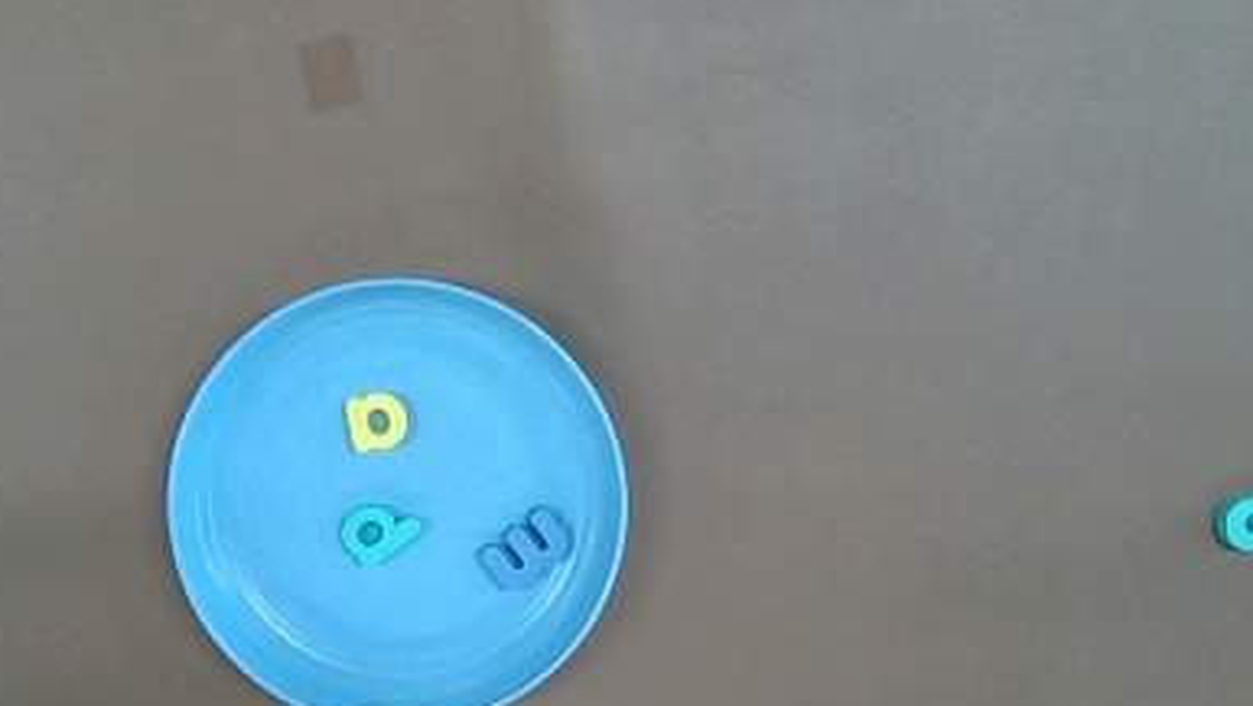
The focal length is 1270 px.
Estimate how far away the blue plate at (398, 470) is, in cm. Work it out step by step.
True span ≈ 19.7 cm
Opposite edges: (170, 504), (626, 504)
Apparent span = 626 - 170 = 456 px
Distance = focal length · true span / apparent span = 1270 · 19.7 / 456 = 54.9 cm
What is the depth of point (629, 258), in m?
0.554
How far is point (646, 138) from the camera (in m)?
0.547
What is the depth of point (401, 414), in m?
0.556
